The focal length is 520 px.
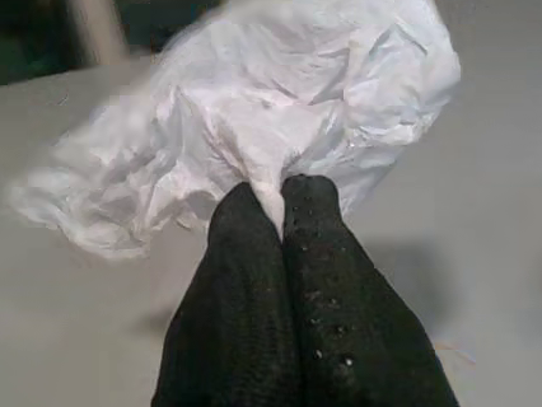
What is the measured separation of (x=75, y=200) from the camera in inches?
5.16

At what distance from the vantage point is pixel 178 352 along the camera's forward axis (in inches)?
2.56

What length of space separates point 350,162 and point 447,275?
0.115m

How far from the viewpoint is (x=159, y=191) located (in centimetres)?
12.3

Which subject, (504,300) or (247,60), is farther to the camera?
(504,300)

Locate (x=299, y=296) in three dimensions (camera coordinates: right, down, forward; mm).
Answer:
(4, 12, 69)

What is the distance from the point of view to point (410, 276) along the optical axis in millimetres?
216

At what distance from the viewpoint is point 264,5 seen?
0.126 m

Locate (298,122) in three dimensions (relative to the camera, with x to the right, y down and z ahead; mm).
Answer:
(6, -18, 113)

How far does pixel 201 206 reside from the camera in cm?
12.0

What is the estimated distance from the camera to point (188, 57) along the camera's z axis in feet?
0.422

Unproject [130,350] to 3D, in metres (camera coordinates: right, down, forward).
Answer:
(-0.055, 0.057, 0.201)

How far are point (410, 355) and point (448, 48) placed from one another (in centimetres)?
8.3

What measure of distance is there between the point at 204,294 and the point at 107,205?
0.070 meters

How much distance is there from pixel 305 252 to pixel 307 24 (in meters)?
0.067

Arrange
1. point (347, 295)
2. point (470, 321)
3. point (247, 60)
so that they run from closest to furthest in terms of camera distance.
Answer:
point (347, 295)
point (247, 60)
point (470, 321)

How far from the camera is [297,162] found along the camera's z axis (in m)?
0.106

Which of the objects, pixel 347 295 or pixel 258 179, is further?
pixel 258 179

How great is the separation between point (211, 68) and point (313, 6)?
2.9 centimetres

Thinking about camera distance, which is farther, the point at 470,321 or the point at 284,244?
the point at 470,321

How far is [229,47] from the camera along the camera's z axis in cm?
12.7

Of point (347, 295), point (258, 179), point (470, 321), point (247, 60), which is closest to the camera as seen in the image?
point (347, 295)

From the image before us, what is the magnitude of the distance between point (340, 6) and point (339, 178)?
4.1cm
